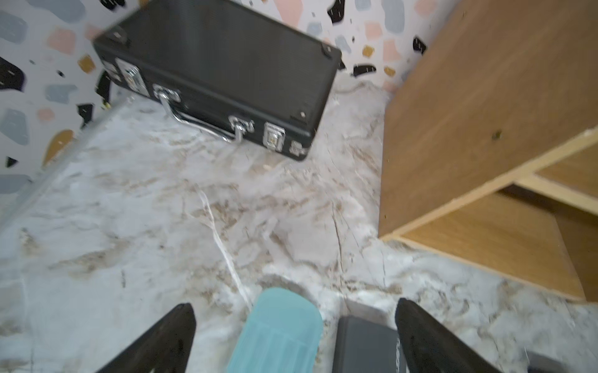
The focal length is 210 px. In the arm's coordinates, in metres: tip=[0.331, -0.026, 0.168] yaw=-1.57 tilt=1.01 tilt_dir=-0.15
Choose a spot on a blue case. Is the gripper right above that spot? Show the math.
Blue case: pixel (278, 336)
Going straight down, the gripper lands at: (264, 319)
Error right in the picture ≈ 0.015 m
Error up in the picture ≈ -0.014 m
Picture right, in the arm's axes = (cos(yaw), sin(yaw)) = (cos(-1.57), sin(-1.57)) = (0.001, -1.000)
Picture up, in the arm's axes = (-sin(yaw), cos(yaw)) = (1.000, 0.001)
Move = error right · picture right + error up · picture up = 0.015 · (0.001, -1.000) + (-0.014) · (1.000, 0.001) = (-0.014, -0.015) m
Goal = tip + move = (0.331, -0.026) + (-0.014, -0.015) = (0.317, -0.041) m
Distance to move = √((-0.014)² + (-0.015)²) = 0.021 m
Lined up (within 0.02 m)? 0.021 ≥ 0.02, so no
